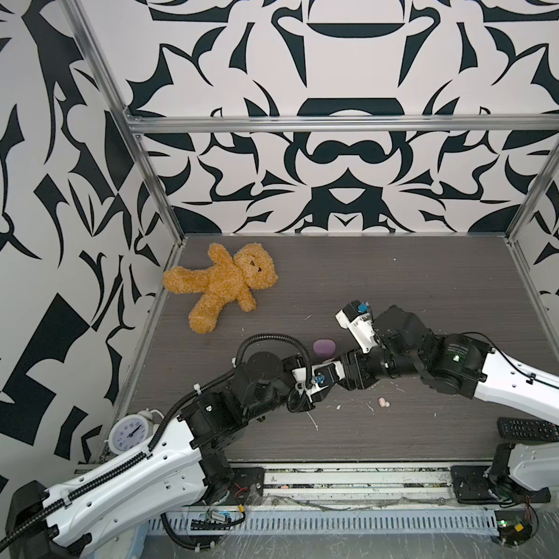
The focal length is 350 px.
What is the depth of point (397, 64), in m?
0.86
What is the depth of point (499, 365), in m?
0.49
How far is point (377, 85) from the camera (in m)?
0.90
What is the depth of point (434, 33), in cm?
80.5
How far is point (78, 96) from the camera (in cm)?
80.3
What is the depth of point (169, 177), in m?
1.09
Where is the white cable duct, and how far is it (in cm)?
(319, 521), 71.7 cm
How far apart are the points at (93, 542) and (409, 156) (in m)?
1.08
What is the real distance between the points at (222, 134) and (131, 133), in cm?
24.0
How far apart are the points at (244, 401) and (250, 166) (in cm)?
75.0
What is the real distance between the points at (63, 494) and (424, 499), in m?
0.65
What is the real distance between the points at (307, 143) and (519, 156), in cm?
63.4
